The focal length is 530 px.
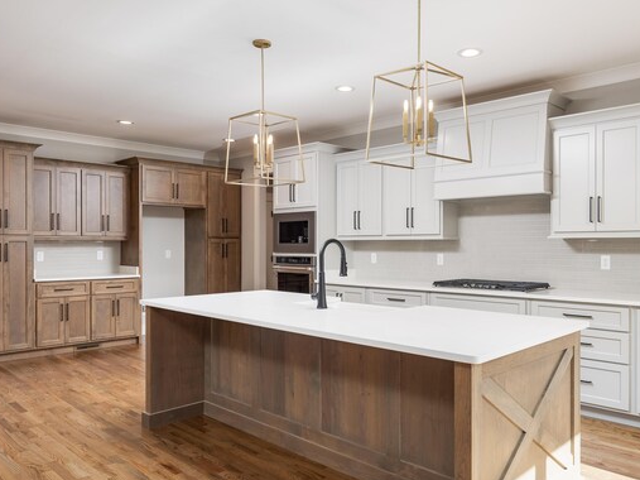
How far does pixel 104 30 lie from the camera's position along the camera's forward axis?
138 inches

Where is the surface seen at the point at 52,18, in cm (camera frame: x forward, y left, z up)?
(334, 161, 134)

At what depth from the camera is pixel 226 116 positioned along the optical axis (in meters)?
5.78

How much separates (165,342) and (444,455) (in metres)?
2.12

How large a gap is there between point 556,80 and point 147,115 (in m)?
4.04

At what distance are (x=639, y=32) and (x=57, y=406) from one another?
4.88 m

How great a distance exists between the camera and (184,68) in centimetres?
422

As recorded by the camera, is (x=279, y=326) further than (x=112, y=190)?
No

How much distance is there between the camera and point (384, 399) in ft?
8.69

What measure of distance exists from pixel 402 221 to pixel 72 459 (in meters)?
3.44

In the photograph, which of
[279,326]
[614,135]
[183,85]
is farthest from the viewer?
[183,85]

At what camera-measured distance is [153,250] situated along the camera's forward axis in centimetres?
742

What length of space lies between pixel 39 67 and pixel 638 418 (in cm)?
507

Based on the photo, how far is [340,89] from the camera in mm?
4710

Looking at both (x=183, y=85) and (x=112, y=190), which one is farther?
(x=112, y=190)

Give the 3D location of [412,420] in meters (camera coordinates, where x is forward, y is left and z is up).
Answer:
(2.51, -0.44, -0.86)

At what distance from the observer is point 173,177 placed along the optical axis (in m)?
7.02

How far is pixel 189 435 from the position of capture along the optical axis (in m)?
3.49

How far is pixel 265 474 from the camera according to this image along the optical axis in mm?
2873

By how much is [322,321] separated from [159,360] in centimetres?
162

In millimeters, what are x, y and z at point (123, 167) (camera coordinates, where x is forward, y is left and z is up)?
(6840, 2458, 908)

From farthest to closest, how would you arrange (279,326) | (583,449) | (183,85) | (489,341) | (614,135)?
(183,85) → (614,135) → (583,449) → (279,326) → (489,341)

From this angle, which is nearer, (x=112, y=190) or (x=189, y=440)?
(x=189, y=440)
